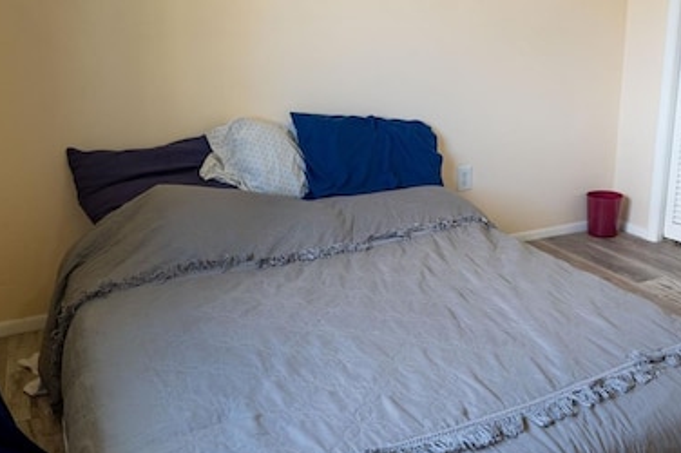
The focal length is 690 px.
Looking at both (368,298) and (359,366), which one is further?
(368,298)

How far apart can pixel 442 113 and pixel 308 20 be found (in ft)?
2.56

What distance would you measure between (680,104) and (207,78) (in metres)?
2.31

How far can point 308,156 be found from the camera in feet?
9.18

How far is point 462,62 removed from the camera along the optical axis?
323cm

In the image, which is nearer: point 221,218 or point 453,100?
point 221,218

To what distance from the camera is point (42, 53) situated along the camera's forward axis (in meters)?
2.57

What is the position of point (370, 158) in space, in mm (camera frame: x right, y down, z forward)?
(128, -282, 2869)

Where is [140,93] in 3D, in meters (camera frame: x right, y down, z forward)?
(-0.75, -0.51, 2.73)

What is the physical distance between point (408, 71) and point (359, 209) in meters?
0.86

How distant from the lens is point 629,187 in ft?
12.2

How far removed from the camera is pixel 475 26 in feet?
10.5

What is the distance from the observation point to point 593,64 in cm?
354

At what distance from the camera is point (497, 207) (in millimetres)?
3534

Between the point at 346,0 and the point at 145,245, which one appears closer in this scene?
the point at 145,245

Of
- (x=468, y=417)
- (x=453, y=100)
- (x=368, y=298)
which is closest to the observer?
(x=468, y=417)

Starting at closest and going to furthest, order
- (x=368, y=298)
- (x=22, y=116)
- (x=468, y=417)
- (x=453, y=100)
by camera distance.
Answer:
1. (x=468, y=417)
2. (x=368, y=298)
3. (x=22, y=116)
4. (x=453, y=100)

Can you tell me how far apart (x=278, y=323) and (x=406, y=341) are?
362mm

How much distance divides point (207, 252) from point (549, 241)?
6.69 feet

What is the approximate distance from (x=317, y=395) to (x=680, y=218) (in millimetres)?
2677

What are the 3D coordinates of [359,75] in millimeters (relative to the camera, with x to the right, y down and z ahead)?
(88, -666, 3040)

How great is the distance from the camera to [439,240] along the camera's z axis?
2.49 meters

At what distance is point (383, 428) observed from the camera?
1.41 metres
